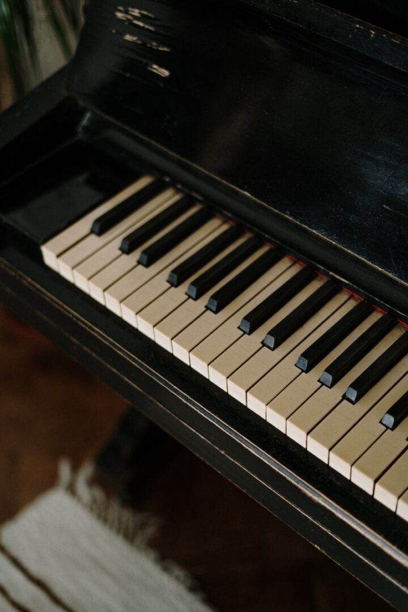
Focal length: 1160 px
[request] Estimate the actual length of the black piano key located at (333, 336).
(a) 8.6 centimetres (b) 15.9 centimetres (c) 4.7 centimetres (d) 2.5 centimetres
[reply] a
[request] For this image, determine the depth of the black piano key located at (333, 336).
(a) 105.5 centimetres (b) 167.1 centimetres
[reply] a
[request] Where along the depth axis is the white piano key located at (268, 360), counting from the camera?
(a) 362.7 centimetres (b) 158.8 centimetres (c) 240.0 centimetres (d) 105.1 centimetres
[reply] d
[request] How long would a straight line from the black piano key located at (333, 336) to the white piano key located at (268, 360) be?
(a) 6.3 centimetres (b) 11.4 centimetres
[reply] a
